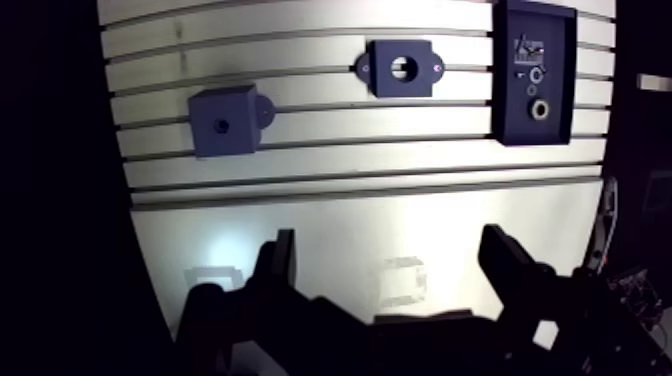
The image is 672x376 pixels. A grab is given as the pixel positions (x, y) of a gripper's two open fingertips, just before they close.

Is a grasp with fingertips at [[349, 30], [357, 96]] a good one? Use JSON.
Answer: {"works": false, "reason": "slips"}

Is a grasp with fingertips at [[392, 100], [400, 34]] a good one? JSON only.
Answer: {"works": true}

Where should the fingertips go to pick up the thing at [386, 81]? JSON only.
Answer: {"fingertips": [[400, 101], [401, 34]]}

